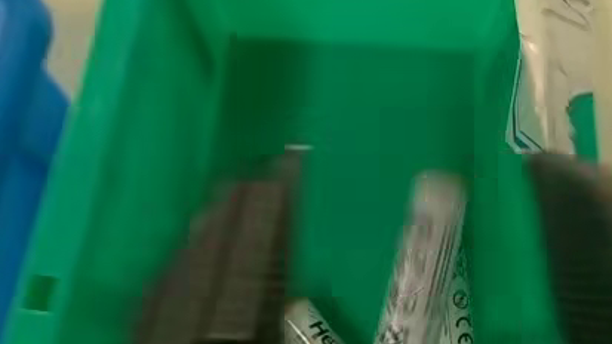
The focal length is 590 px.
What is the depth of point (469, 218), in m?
0.225
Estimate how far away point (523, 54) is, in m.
0.166
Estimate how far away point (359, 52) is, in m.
0.258
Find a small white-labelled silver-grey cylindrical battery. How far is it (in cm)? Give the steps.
Location: (412, 316)
Opposite edges: (394, 275), (447, 287)
Apparent size = sqrt((447 - 394)**2 + (287 - 275)**2) = 54 px
Actual size ~ 2.0 cm
Distance = focal length * actual size / apparent size = 590 * 2.0 / 54 = 21.9 cm
